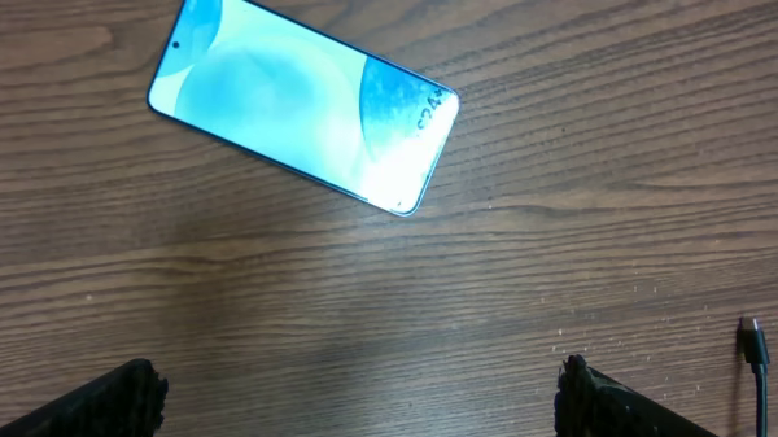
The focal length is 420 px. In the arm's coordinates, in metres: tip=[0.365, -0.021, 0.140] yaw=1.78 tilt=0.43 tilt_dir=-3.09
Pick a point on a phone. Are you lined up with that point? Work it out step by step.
Phone: at (346, 118)
Spot straight below the gripper: (344, 283)
Error right in the picture: about 0.001 m
Error up in the picture: about 0.092 m
Picture right, in the arm's axes = (cos(yaw), sin(yaw)) = (cos(1.78), sin(1.78)) = (-0.208, 0.978)
Picture up, in the arm's axes = (-sin(yaw), cos(yaw)) = (-0.978, -0.208)
Move = error right * picture right + error up * picture up = 0.001 * (-0.208, 0.978) + 0.092 * (-0.978, -0.208) = (-0.090, -0.018) m
Goal = tip + move = (0.365, -0.021) + (-0.090, -0.018) = (0.275, -0.039) m
Distance to move = sqrt((-0.090)^2 + (-0.018)^2) = 0.092 m
Lined up (within 0.02 m)? 0.092 >= 0.02, so no
